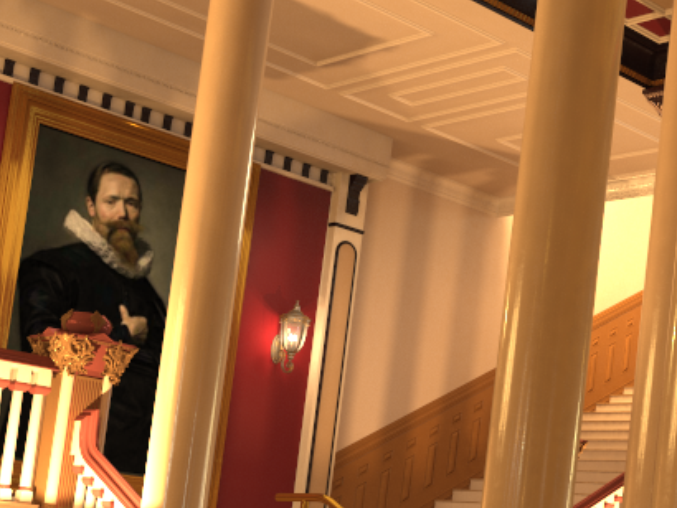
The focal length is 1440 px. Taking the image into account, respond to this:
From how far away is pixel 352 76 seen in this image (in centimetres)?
1355

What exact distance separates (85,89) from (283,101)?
1875mm

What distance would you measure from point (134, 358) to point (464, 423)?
441 centimetres

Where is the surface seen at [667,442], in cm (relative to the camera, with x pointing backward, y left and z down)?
(-468, -110, 62)

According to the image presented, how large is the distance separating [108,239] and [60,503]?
4.85m

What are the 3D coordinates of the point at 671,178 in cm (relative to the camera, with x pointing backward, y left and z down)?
(-604, -140, -33)

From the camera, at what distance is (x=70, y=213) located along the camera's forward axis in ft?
43.6

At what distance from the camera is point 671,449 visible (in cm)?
466

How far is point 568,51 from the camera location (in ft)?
18.2

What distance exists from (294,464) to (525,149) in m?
9.37

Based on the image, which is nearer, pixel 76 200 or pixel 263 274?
pixel 76 200

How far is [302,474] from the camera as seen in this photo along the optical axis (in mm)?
14477

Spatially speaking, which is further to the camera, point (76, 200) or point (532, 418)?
point (76, 200)

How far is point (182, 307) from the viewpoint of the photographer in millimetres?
8194

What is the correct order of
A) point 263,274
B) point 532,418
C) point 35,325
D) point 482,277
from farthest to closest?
point 482,277 → point 263,274 → point 35,325 → point 532,418

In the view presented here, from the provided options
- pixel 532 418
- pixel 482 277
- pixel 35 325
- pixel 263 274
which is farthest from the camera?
pixel 482 277

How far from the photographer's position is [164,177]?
548 inches

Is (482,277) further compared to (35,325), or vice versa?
(482,277)

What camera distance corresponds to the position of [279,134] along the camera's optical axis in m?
14.3

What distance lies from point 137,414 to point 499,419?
8.54m

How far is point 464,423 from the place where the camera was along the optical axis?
643 inches

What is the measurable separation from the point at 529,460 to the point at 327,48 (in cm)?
816

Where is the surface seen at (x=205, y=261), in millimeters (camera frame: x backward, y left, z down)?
(-8227, 712, 57)
